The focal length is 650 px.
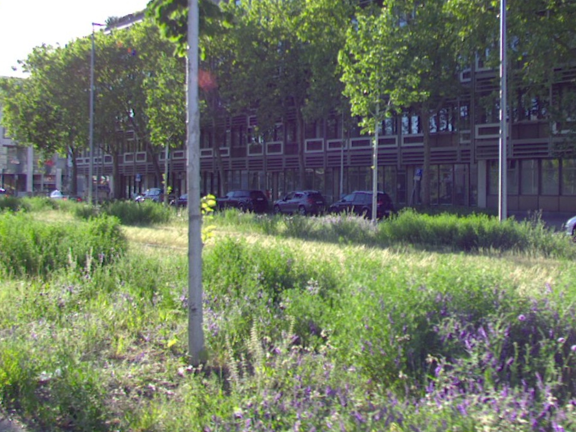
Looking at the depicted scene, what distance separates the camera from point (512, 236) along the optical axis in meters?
12.8

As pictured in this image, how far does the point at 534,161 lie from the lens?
36844 mm

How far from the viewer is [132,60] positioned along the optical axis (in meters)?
54.2

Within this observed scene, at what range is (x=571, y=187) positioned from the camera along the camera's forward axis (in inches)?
1506

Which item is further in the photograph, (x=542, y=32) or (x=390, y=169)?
(x=390, y=169)

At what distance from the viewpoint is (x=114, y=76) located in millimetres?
54189

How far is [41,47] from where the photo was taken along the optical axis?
239 ft

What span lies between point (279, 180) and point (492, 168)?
2272 cm

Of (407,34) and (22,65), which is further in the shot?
(22,65)

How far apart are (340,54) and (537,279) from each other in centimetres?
1033

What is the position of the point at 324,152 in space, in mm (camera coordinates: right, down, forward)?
(2994, -4980, 51309)

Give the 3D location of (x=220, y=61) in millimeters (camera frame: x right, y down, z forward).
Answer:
(-4776, -10889, 46629)

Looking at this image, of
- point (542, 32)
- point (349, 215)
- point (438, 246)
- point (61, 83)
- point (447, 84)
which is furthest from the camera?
point (61, 83)

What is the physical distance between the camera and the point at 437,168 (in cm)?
4497

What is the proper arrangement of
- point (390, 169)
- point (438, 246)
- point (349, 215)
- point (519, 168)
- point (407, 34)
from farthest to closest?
point (390, 169) > point (519, 168) > point (349, 215) > point (407, 34) > point (438, 246)

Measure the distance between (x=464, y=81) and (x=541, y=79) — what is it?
757 inches

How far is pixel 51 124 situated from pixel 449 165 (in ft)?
80.9

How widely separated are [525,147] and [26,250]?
32.9m

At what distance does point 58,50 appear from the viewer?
62107 millimetres

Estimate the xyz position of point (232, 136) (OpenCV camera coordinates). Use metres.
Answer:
(-5.21, -7.45, 62.22)

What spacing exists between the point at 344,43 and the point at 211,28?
13136mm

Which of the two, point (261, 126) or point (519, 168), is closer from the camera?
point (519, 168)

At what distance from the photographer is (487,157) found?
38815mm
